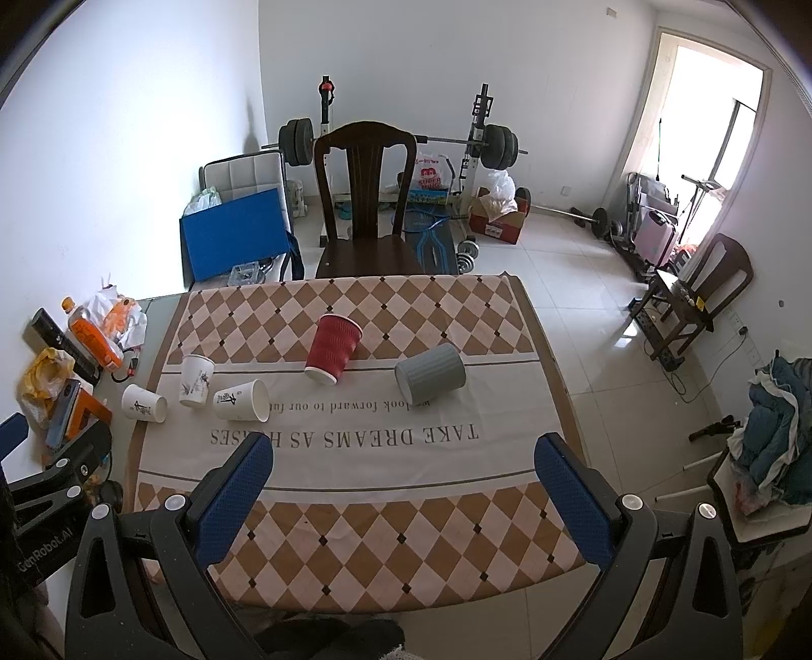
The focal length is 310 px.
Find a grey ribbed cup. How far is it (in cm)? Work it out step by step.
Pixel: (430, 376)
Edge pixels: (421, 353), (440, 396)
Apparent size = sqrt((440 - 421)**2 + (396 - 353)**2) = 47 px
Real size ~ 8.0 cm
Distance = focal length * real size / apparent size = 310 * 8.0 / 47 = 52.8 cm
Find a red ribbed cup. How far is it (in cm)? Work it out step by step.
Pixel: (334, 347)
Edge pixels: (323, 383), (343, 317)
Apparent size = sqrt((343 - 323)**2 + (383 - 317)**2) = 69 px
Real size ~ 12.5 cm
Distance = focal length * real size / apparent size = 310 * 12.5 / 69 = 56.2 cm
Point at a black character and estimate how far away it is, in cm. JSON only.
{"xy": [230, 399], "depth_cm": 47.1}
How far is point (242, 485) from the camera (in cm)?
9.0
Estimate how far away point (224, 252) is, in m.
1.104
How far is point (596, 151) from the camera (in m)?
1.956
